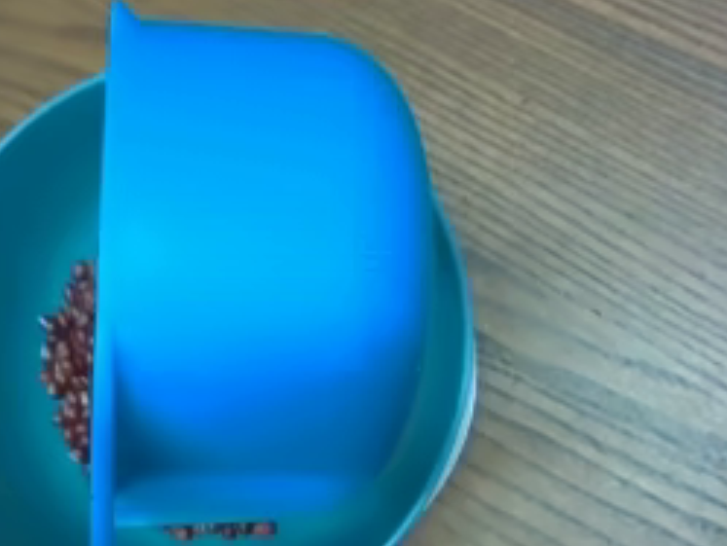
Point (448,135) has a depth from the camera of 36.8 cm.
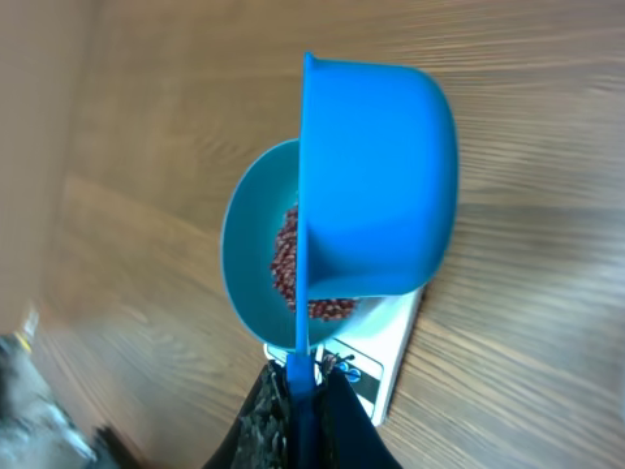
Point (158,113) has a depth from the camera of 68.6 cm.
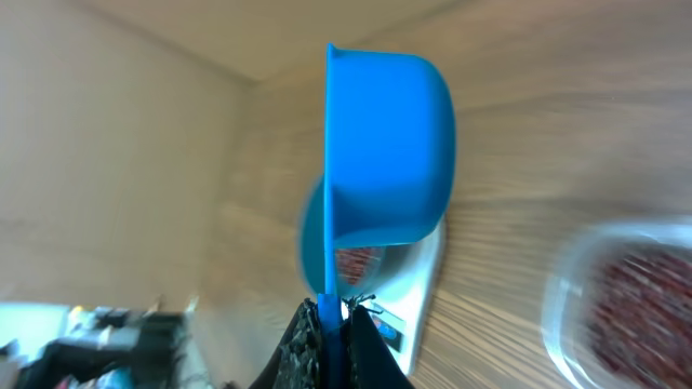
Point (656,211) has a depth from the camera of 26.1 cm.
